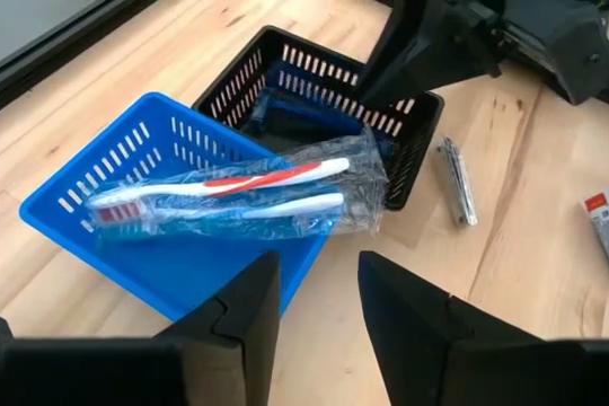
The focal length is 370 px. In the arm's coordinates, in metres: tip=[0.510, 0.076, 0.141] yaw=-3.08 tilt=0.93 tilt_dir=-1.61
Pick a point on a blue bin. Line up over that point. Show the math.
Blue bin: at (117, 158)
Going straight down, the gripper lands at: (278, 359)
Offset right in the image: about -0.112 m
Offset up in the image: about 0.114 m
Image right, in the arm's axes = (cos(yaw), sin(yaw)) = (cos(-3.08), sin(-3.08)) = (-0.998, -0.062)
Image up, in the arm's axes = (-sin(yaw), cos(yaw)) = (0.062, -0.998)
Move = offset right * image right + offset up * image up = -0.112 * (-0.998, -0.062) + 0.114 * (0.062, -0.998) = (0.119, -0.107) m
New position = tip + move = (0.510, 0.076) + (0.119, -0.107) = (0.629, -0.031) m
Length of the move = sqrt(0.119^2 + (-0.107)^2) = 0.160 m
Lined up before the move (within 0.02 m)? 0.160 >= 0.02, so no
